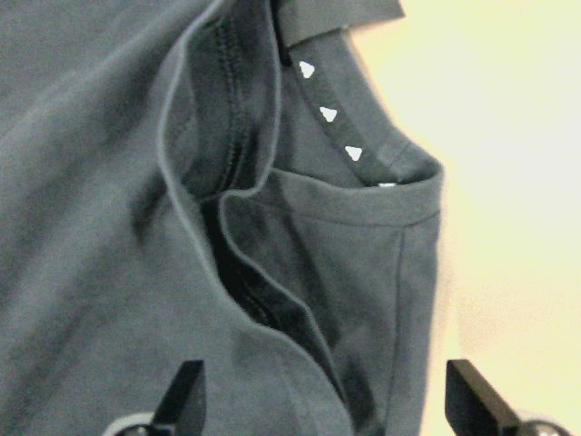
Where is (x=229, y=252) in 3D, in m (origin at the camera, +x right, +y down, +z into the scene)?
(-0.029, 0.017, 0.195)

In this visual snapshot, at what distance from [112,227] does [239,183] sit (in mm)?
61

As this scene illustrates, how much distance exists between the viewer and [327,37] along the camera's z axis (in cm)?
19.2

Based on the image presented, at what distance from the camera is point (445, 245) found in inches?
7.32

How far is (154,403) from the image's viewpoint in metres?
0.192

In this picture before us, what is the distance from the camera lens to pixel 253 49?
0.631ft

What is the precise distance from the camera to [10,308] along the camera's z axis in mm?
189

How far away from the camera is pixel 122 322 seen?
197mm

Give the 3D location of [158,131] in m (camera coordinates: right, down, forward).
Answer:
(-0.061, -0.039, 0.191)

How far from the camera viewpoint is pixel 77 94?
0.625ft

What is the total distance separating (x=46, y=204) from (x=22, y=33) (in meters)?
0.084

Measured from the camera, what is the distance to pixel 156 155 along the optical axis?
194mm

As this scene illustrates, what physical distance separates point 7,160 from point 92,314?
3.09 inches

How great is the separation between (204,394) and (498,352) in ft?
0.421

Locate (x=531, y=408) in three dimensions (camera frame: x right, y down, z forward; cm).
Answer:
(10.4, 8.3, 18.1)

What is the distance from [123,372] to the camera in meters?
0.195

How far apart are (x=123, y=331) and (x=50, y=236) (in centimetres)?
5.5

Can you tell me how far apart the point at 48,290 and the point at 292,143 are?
0.129 meters
